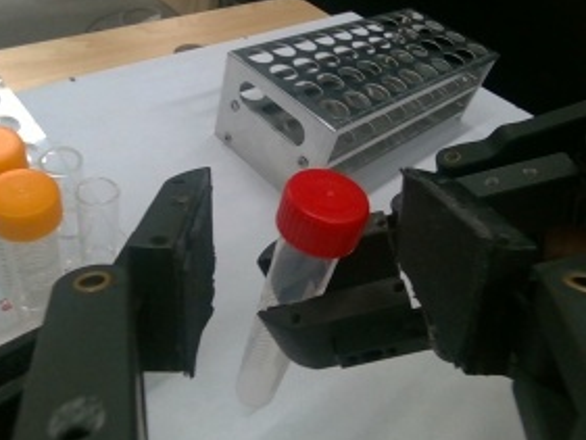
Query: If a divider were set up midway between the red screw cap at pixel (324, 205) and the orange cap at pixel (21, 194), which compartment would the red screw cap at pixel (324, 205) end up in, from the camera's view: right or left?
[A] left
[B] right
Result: B
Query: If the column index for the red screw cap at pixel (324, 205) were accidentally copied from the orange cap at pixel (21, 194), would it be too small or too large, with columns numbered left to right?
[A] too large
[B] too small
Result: B
